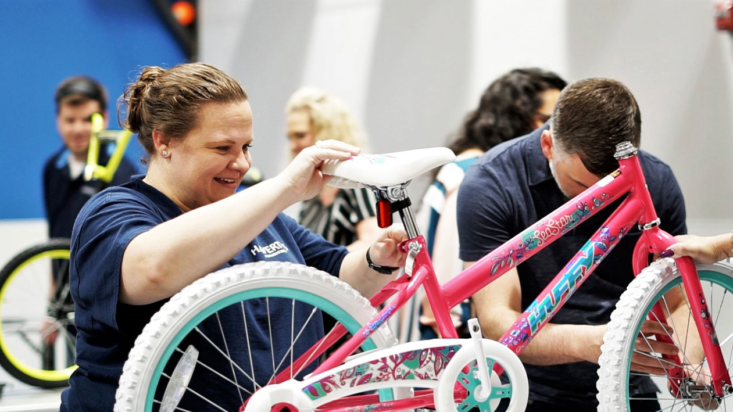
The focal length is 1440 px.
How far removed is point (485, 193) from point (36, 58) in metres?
5.62

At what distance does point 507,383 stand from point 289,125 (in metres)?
3.24

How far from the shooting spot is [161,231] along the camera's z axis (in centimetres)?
194

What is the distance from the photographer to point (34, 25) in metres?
8.04

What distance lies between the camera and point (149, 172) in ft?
7.74

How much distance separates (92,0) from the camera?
27.7 ft

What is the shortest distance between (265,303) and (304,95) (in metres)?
3.20

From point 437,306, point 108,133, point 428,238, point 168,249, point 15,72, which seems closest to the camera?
point 168,249

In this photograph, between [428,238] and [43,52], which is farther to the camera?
[43,52]

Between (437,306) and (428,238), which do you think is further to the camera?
(428,238)

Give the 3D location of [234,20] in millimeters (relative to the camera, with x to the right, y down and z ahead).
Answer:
(-793, -1118, 8641)

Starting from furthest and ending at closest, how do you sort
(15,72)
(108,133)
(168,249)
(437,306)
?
(15,72) > (108,133) > (437,306) > (168,249)

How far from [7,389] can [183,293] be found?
3418mm

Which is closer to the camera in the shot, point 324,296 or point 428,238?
point 324,296

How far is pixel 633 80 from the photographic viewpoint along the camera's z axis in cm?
592

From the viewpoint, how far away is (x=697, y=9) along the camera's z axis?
223 inches

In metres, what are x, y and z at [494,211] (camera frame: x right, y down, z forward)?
(0.26, 0.01, 2.90)

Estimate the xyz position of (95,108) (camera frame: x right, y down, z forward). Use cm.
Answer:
(-115, -41, 610)

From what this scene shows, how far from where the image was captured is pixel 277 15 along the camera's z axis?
828 centimetres

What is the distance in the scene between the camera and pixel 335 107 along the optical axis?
537 cm

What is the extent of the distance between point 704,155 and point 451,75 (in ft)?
6.46

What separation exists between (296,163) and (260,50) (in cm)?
643

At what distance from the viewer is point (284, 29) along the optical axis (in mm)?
8235
